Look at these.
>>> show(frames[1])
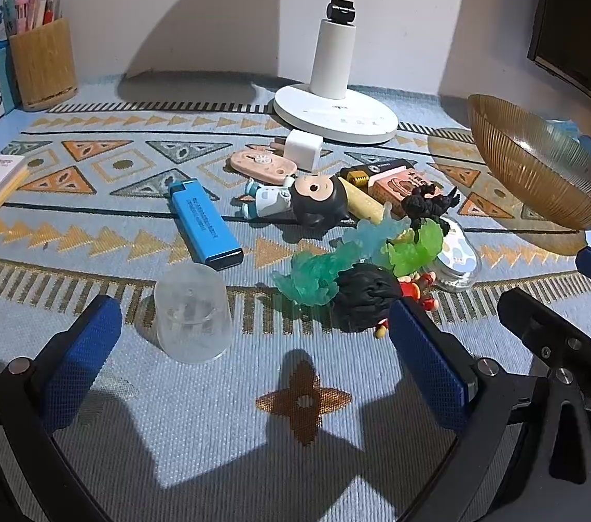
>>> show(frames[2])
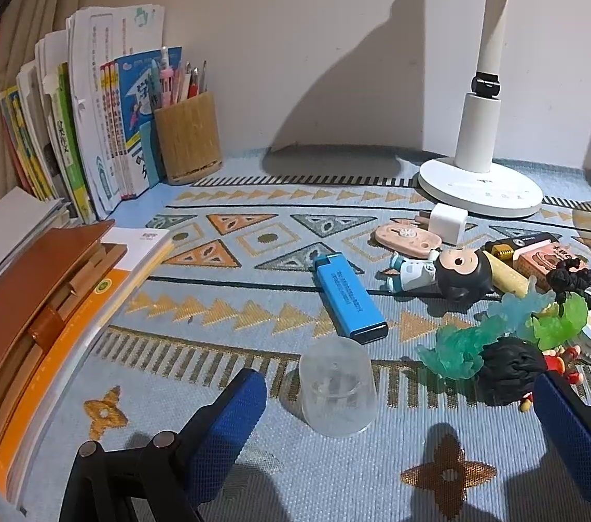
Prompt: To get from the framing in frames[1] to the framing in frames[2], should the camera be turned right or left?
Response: Left.

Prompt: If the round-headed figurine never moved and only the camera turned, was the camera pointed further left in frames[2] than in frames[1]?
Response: Yes.

